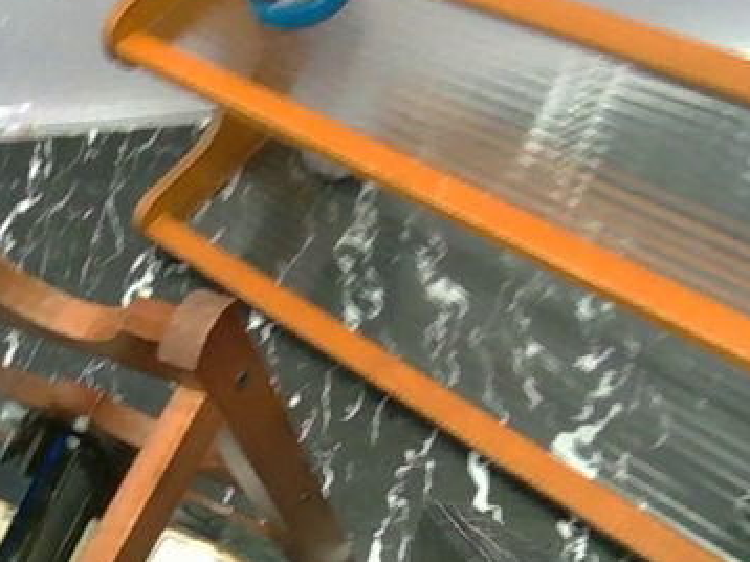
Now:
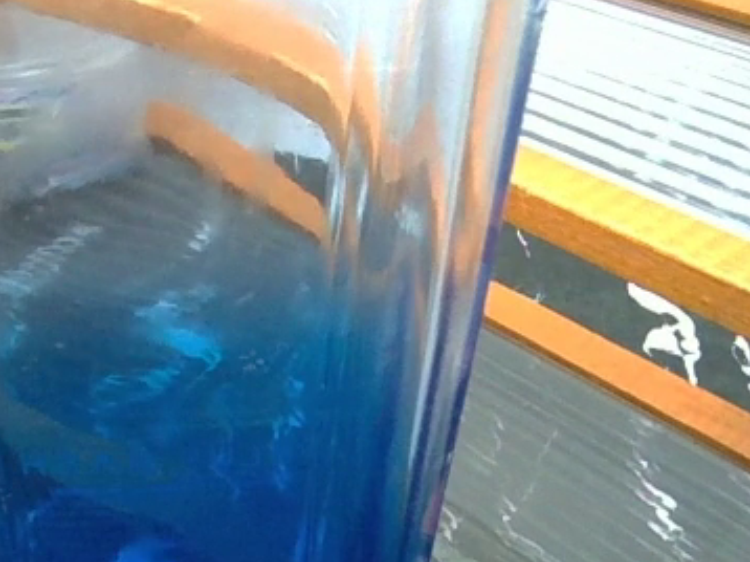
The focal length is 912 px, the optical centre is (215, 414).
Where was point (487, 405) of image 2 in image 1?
hidden
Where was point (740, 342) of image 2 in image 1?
out of view
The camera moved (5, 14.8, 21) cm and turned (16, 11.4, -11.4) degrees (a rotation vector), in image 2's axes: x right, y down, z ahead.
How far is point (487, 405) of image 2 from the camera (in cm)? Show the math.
Same point in image 1: hidden, so can't triangulate
Estimated depth ≈ 35.7 cm
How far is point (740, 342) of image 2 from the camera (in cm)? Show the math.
Same point in image 1: out of view, so can't triangulate
Estimated depth ≈ 38.3 cm
